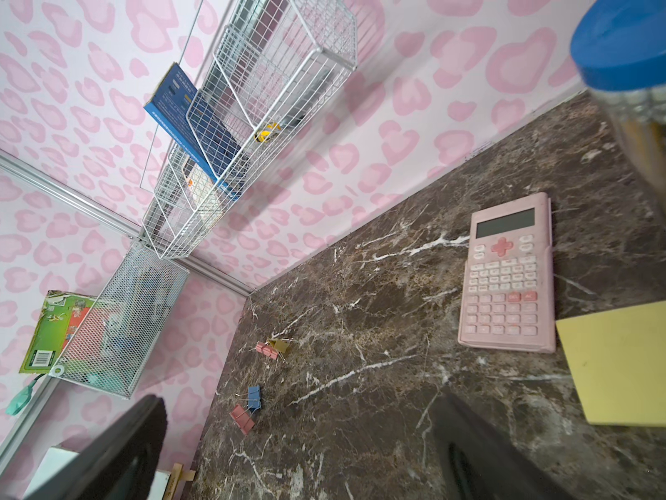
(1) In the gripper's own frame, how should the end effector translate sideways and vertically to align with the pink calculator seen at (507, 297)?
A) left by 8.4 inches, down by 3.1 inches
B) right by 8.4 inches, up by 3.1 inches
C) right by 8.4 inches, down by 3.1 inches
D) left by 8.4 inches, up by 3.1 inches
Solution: C
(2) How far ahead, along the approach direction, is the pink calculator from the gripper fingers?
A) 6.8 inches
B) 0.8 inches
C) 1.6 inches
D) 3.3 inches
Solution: A
